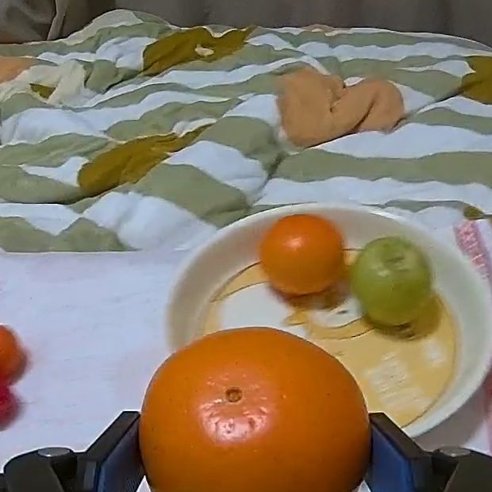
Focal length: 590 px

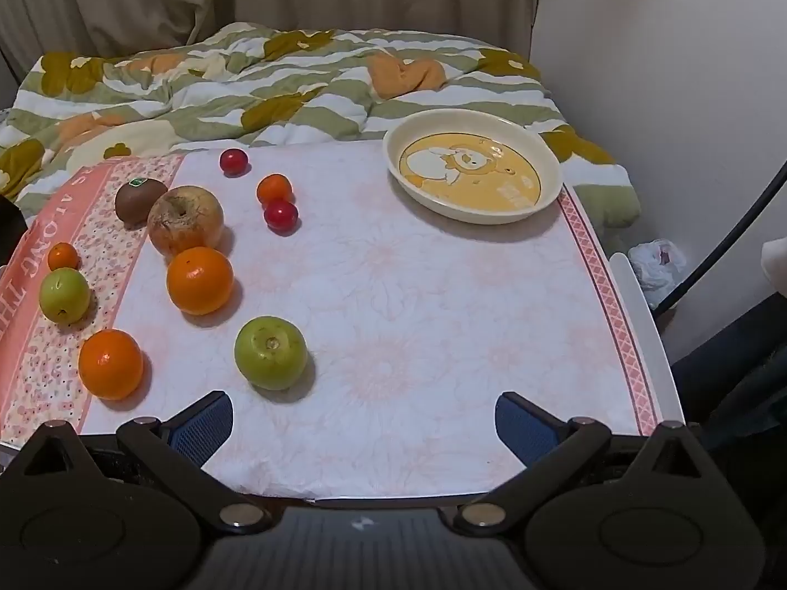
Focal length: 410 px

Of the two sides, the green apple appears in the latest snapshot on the left.
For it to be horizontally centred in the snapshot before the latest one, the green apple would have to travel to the left.
